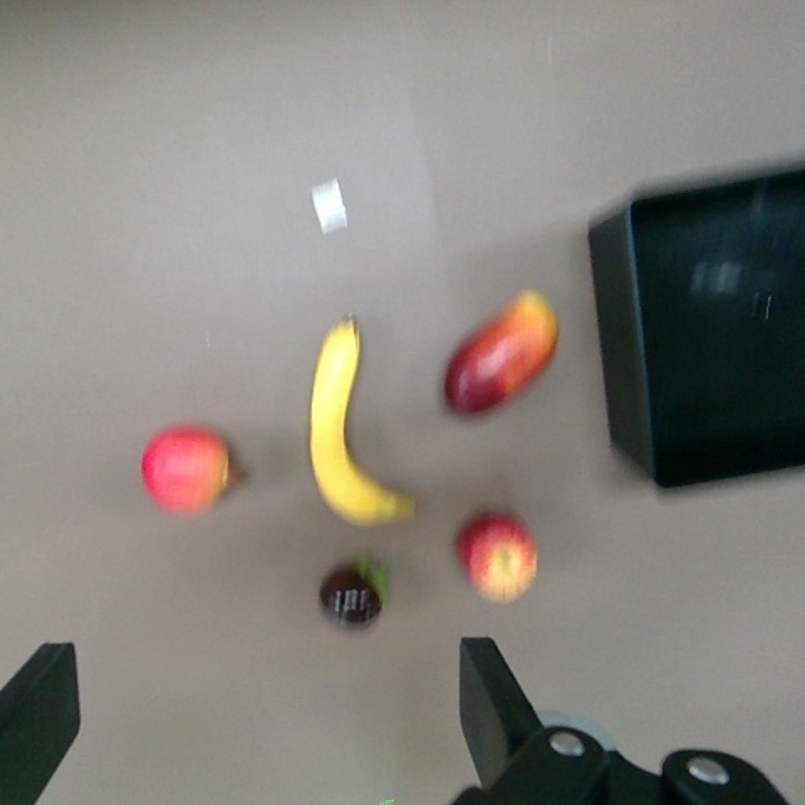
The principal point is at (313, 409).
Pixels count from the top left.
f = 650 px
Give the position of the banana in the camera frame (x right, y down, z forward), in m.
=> [0.042, 0.082, 0.597]
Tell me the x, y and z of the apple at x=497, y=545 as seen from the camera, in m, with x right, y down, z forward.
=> [0.159, 0.118, 0.563]
